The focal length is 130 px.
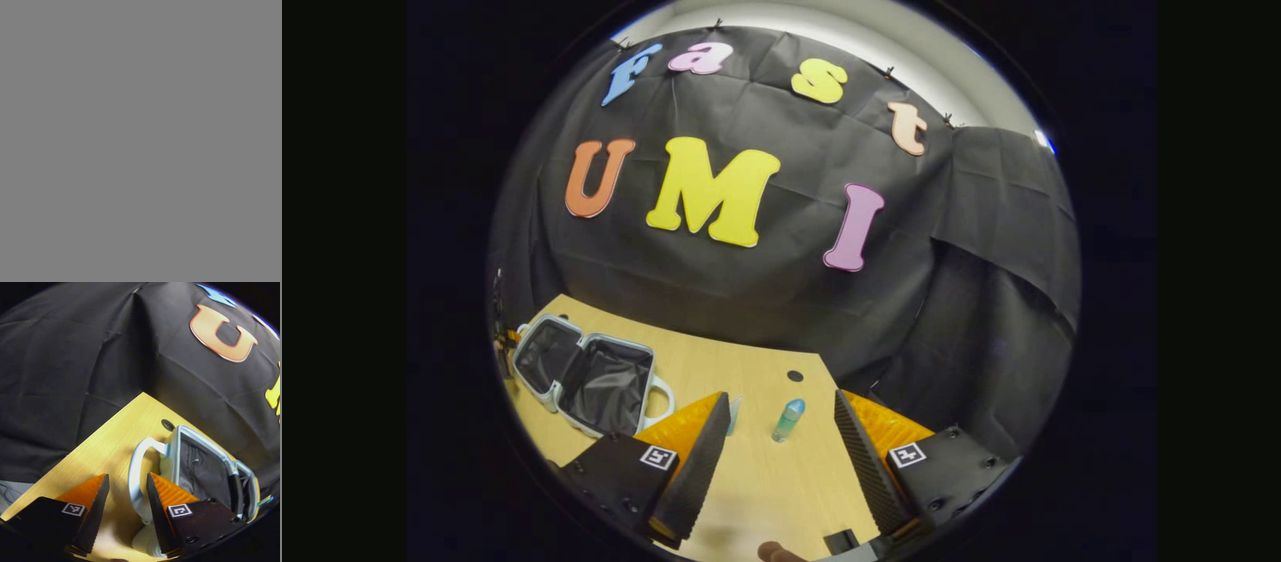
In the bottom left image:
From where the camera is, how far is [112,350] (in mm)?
435

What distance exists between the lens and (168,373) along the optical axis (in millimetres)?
430

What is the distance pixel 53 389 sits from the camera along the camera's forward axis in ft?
1.399

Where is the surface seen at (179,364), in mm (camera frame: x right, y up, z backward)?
(148, 241, -401)

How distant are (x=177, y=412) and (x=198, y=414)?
8.9 cm

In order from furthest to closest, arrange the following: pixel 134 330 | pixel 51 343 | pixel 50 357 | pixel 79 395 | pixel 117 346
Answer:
1. pixel 79 395
2. pixel 117 346
3. pixel 134 330
4. pixel 50 357
5. pixel 51 343

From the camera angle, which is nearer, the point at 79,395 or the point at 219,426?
the point at 219,426

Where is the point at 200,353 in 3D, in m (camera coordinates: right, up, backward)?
(0.232, 0.288, -0.359)

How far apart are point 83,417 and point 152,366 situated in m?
0.450

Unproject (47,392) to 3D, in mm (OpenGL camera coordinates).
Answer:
(-398, 152, -420)

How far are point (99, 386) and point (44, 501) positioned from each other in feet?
1.830

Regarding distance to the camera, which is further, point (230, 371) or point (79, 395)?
point (79, 395)

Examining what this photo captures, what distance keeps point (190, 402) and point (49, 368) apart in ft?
1.914

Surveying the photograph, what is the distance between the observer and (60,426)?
22.07 inches

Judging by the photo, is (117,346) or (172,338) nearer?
(172,338)

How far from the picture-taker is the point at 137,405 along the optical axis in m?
0.348

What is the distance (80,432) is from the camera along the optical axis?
0.651 metres

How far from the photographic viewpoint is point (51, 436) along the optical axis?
0.566 m

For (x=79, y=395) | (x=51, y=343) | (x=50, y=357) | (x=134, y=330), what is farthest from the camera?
(x=79, y=395)

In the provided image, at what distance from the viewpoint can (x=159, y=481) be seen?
113 mm

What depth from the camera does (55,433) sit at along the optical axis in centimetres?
57.2

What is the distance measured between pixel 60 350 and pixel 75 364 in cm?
10.1

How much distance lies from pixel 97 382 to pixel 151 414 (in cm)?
33.6
